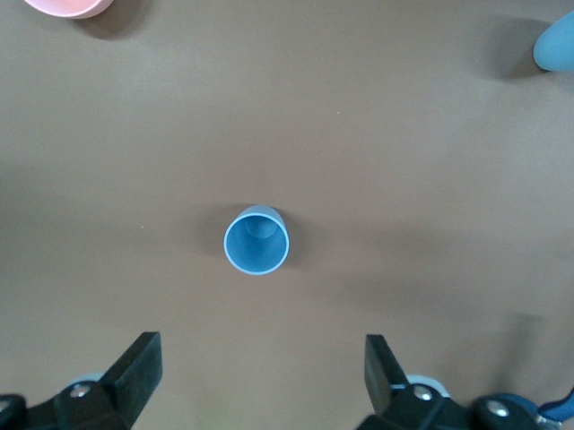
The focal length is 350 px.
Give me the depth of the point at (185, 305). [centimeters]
56.0 centimeters.

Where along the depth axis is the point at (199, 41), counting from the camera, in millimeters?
About 464 millimeters.

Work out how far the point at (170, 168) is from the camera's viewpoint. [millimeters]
Depth: 506 millimeters.

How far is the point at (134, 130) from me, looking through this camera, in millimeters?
The camera is 493 millimeters from the point at (134, 130).

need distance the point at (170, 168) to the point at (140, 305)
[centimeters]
Looks like 23.1 centimeters.

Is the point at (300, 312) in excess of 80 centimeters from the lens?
No.

